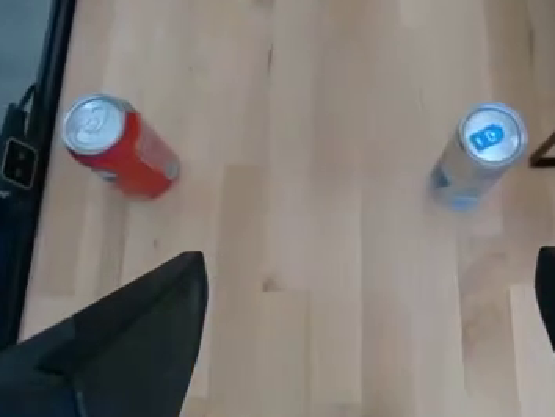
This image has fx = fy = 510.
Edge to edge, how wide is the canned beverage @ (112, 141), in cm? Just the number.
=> 5.8
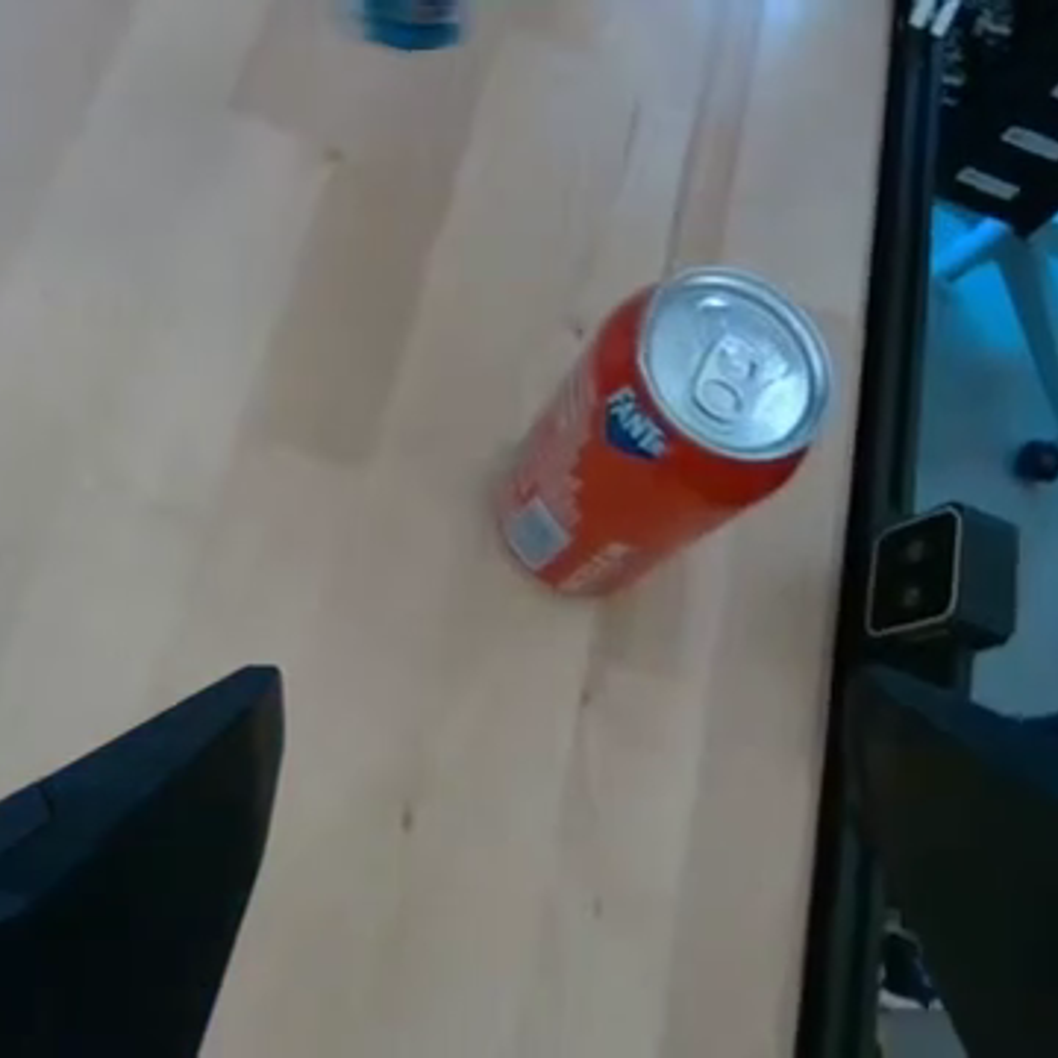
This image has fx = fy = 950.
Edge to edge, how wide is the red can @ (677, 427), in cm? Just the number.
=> 5.9
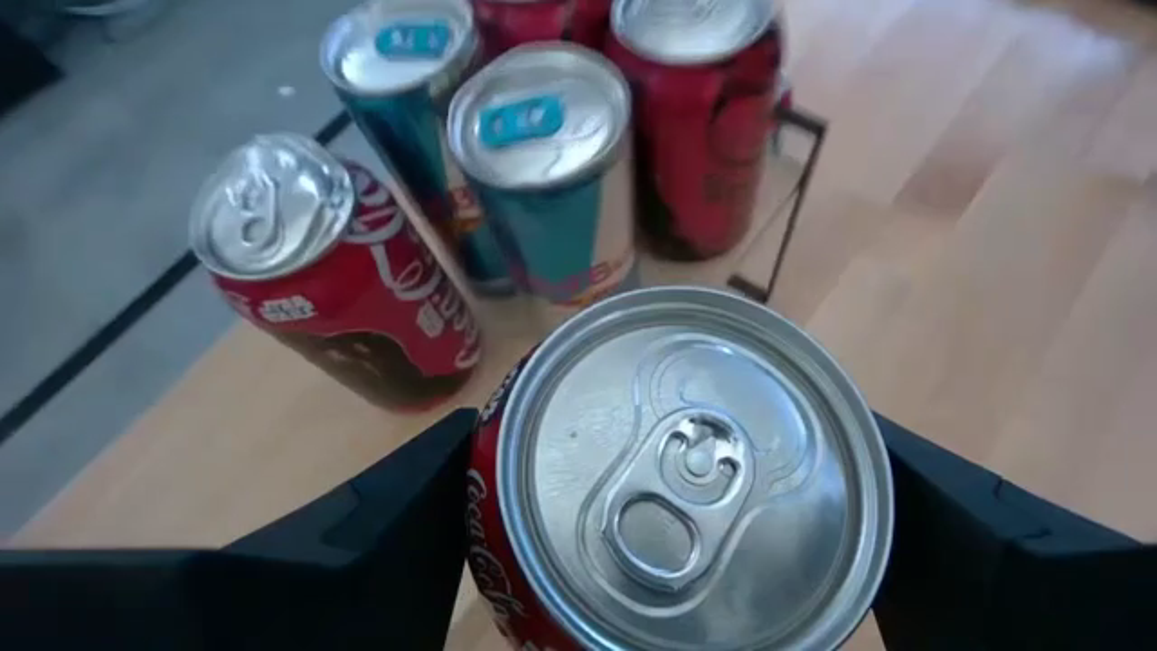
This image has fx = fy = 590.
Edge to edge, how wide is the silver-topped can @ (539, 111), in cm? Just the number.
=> 4.6
